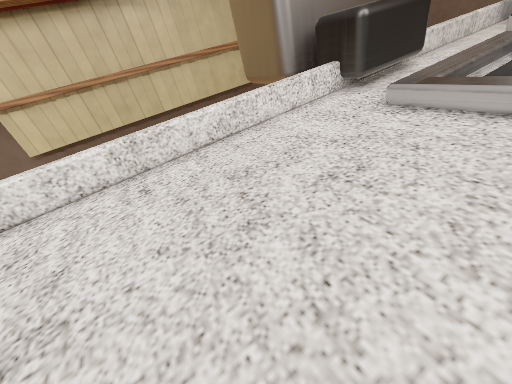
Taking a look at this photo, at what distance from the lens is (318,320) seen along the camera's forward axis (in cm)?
19.8

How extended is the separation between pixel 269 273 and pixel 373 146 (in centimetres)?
31.7

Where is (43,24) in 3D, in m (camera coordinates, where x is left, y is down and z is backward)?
(1.871, -1.475, -2.025)

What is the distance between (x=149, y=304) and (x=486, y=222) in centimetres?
36.8

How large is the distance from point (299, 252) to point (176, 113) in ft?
10.138

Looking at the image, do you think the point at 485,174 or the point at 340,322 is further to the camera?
the point at 485,174

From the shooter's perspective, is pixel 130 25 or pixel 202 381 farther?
pixel 130 25

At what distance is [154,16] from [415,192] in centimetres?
306.0

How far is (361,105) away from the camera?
24.31 inches

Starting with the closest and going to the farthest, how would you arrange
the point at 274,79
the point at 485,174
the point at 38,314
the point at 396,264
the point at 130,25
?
the point at 396,264 < the point at 38,314 < the point at 485,174 < the point at 274,79 < the point at 130,25

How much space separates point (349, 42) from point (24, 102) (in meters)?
2.794

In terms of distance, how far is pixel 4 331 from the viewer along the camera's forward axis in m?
0.261

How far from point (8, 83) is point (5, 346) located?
9.448 feet

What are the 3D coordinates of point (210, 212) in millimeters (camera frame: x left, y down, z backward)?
(72, 32, -364)

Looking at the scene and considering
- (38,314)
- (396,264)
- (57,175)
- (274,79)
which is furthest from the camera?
(274,79)

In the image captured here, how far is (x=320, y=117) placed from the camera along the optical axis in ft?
2.003

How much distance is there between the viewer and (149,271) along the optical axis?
28.8 centimetres

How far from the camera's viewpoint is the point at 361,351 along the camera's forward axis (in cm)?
17.3

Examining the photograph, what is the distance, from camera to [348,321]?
0.192 meters

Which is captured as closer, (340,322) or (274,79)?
(340,322)

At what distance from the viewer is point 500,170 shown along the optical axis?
299 mm

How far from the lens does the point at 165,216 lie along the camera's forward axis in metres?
0.383

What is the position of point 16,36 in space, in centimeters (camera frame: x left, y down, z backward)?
(205.3, -133.3, -197.2)
